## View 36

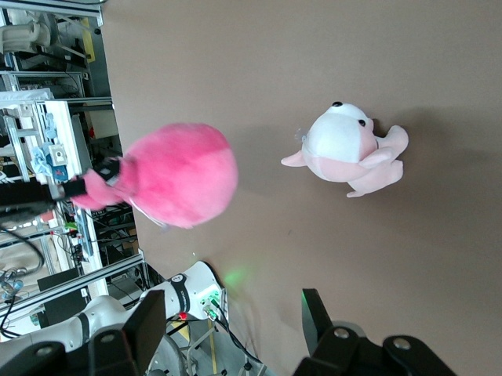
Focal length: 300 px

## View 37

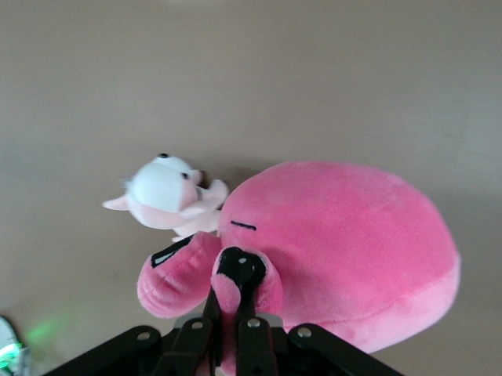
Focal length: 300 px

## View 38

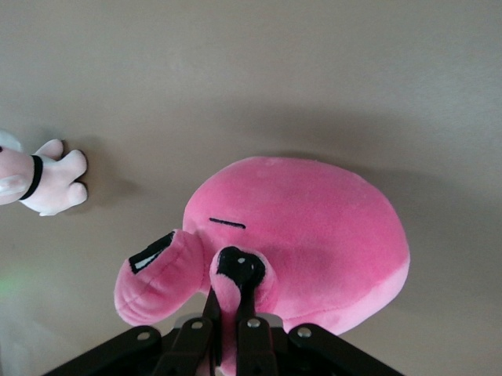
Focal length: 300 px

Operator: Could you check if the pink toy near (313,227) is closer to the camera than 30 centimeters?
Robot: Yep.
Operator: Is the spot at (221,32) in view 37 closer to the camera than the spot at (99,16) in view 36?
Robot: Yep.
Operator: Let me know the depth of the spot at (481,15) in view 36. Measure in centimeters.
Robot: Approx. 38.5 centimeters.
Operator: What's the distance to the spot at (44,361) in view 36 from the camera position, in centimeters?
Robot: Approx. 9.6 centimeters.
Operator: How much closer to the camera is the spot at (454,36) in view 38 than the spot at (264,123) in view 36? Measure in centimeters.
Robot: 44.4 centimeters.
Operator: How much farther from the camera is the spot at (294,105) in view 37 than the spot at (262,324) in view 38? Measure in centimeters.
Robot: 38.0 centimeters.
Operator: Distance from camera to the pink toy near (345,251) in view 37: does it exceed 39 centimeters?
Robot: Nope.
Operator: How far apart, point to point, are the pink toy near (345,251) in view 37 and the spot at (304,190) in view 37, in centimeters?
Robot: Approx. 4.7 centimeters.
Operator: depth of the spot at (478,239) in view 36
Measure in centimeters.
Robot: Approx. 44.7 centimeters.
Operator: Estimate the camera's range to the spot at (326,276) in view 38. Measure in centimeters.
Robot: Approx. 18.3 centimeters.
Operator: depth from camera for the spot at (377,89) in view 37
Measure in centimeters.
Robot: Approx. 45.0 centimeters.
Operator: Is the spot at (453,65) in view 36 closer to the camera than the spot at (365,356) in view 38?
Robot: Nope.
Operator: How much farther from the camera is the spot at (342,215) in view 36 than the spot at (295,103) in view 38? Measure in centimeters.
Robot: 27.3 centimeters.
